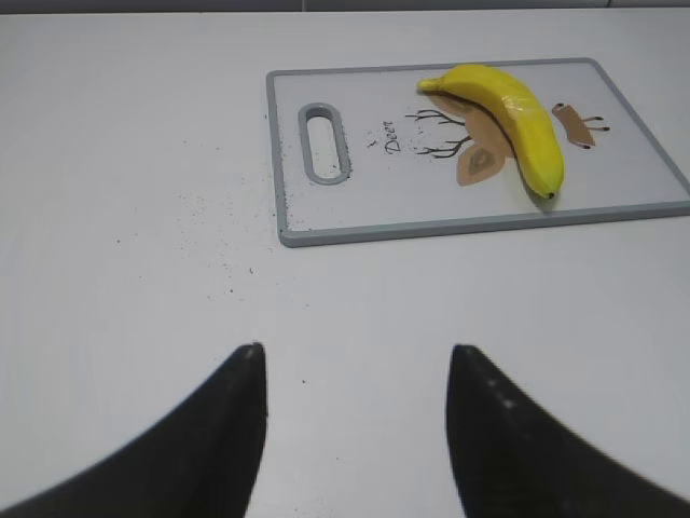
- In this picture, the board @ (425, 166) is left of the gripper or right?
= right
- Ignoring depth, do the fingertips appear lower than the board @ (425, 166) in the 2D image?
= Yep.
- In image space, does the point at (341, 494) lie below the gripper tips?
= Yep.
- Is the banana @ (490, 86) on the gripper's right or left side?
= right
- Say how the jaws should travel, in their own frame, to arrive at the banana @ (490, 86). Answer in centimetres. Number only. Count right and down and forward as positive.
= (12.7, -3.6, 41.2)
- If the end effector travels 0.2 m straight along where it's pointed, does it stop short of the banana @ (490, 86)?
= Yep.
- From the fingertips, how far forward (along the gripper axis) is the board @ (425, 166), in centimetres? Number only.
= 36.3
